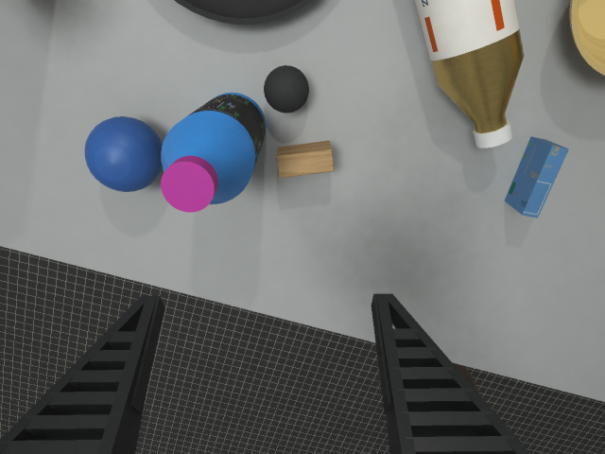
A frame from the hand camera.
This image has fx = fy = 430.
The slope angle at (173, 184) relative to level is 0 deg.
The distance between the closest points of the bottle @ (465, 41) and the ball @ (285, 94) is 102 mm.
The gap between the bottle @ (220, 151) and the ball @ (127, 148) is 31 mm.
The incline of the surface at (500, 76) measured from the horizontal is 28 deg.
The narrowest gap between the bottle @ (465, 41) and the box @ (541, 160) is 37 mm.
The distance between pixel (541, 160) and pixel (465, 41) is 142 mm.
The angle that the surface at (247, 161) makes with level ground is 64 deg.
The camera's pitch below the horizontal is 67 deg.
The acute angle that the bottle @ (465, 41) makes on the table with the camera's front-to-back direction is 21 deg.
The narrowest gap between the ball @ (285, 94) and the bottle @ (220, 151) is 12 mm.
